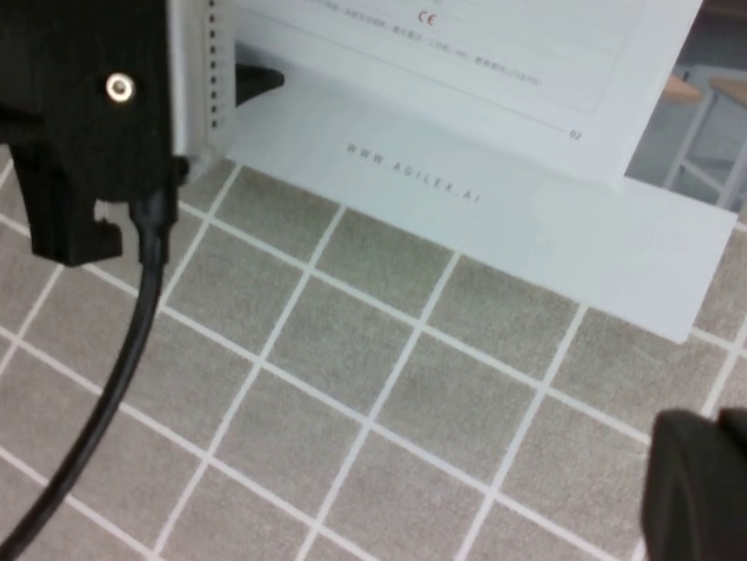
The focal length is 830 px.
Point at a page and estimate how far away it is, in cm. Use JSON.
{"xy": [525, 22], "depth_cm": 30.8}
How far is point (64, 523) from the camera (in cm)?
31.5
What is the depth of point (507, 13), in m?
0.31
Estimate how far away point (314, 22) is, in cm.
32.3
